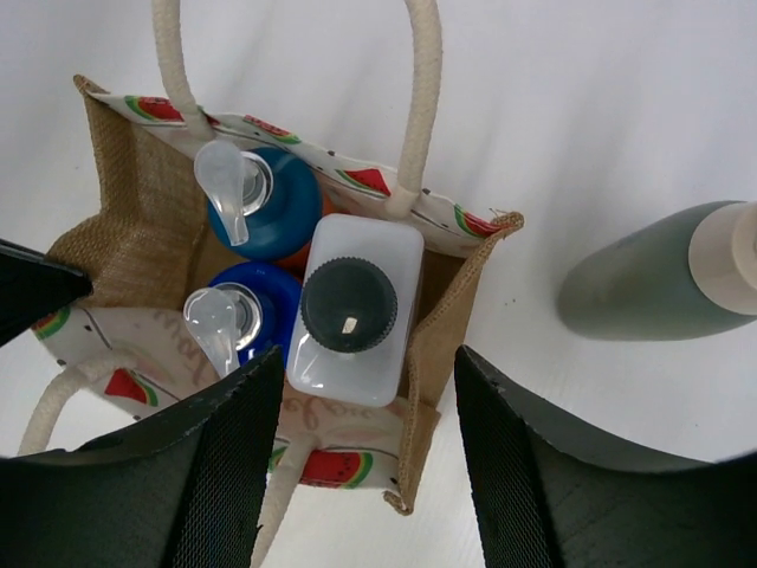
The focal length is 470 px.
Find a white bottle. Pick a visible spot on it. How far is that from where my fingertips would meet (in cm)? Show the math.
Where the fingertips would meet: pixel (366, 351), depth ≈ 14.9 cm
White bottle: pixel (353, 322), depth ≈ 16.9 cm
Forward = object depth - fingertip depth = 16.9 - 14.9 = 2.0 cm
Right of the fingertips ≈ -0.5 cm
Down from the fingertips ≈ -0.8 cm
Straight-line distance = sqrt(forward^2 + right^2 + down^2) = sqrt(2.0^2 + (-0.5)^2 + (-0.8)^2) = 2.2 cm
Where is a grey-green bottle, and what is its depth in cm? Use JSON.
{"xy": [679, 278], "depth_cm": 20.6}
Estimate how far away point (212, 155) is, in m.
0.18
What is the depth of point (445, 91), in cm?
36.1
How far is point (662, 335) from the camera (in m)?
0.24
